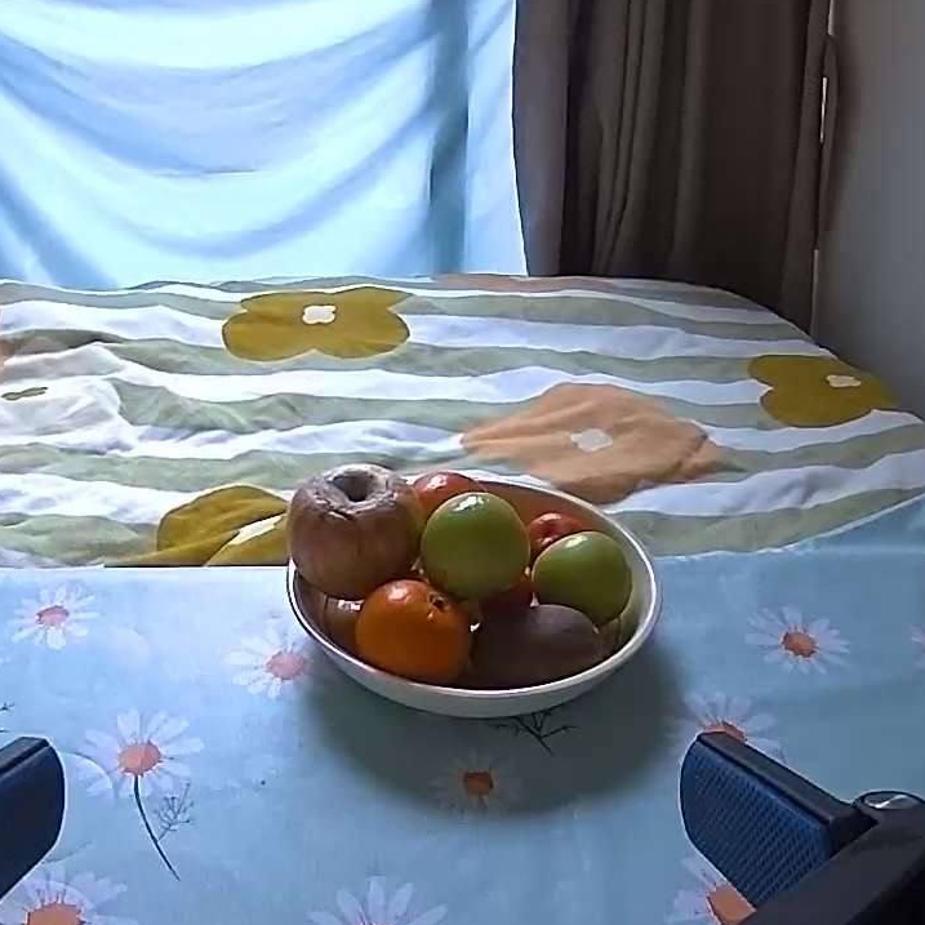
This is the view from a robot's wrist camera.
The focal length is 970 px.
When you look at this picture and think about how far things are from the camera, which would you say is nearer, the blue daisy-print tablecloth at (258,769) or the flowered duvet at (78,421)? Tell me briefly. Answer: The closer one is the blue daisy-print tablecloth.
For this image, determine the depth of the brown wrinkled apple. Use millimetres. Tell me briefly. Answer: Roughly 474 millimeters.
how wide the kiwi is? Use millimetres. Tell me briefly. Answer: Probably around 38 millimeters.
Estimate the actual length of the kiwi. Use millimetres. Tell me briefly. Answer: About 63 millimeters, I think.
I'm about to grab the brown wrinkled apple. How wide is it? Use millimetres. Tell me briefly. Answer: I'd say 67 millimeters.
